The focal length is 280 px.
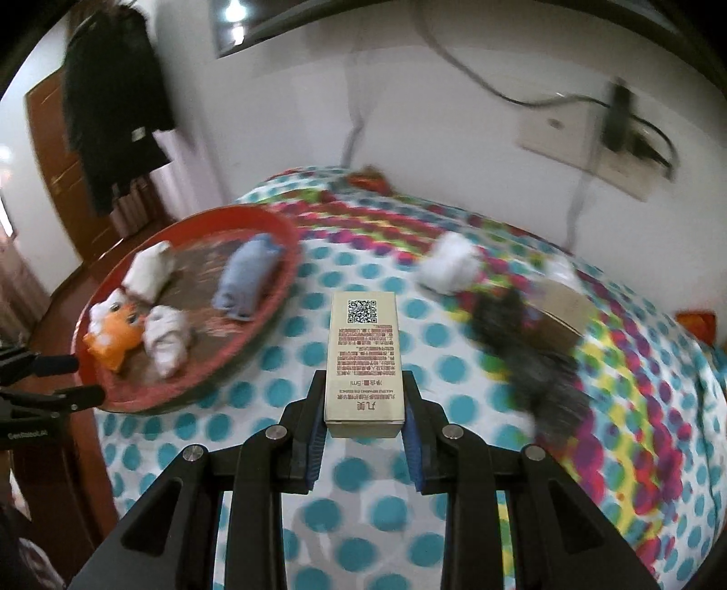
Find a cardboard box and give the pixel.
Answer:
(559, 304)

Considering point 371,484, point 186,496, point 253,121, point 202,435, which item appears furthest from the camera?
point 253,121

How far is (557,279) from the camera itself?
0.21 m

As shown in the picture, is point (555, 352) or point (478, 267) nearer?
point (555, 352)

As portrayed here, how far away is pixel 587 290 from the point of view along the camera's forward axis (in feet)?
0.80

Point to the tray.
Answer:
(273, 313)

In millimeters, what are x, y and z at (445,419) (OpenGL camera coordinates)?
(27, -37, -85)

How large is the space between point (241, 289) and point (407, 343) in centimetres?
14.8

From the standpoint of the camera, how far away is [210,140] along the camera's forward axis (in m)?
0.70

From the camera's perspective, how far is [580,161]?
208 mm

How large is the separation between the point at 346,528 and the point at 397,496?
0.04 meters

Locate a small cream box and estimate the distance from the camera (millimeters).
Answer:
(364, 336), 111 millimeters

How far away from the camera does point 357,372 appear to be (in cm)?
10.1

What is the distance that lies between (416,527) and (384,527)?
0.77 inches

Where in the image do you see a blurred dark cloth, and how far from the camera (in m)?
[523, 345], 0.177 m

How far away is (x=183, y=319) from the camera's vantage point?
0.23 m

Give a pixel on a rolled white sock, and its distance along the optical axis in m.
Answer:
[450, 263], 0.226 m

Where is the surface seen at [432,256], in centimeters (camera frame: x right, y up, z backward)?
(6.1, 4.5, -23.9)

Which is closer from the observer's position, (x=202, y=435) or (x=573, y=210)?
(x=202, y=435)

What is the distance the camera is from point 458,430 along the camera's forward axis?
77 mm

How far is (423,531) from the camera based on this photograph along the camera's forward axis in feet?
0.41

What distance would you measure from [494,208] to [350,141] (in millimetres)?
260
